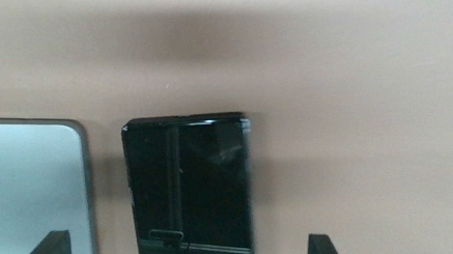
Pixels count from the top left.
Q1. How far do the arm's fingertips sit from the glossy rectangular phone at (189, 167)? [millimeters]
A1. about 59 millimeters

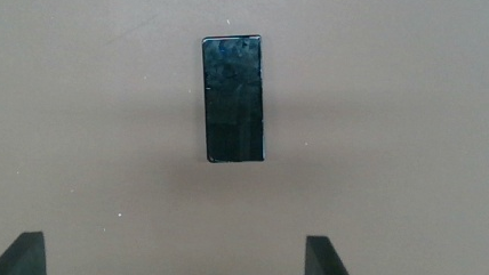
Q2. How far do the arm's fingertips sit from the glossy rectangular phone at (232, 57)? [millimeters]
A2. about 387 millimeters

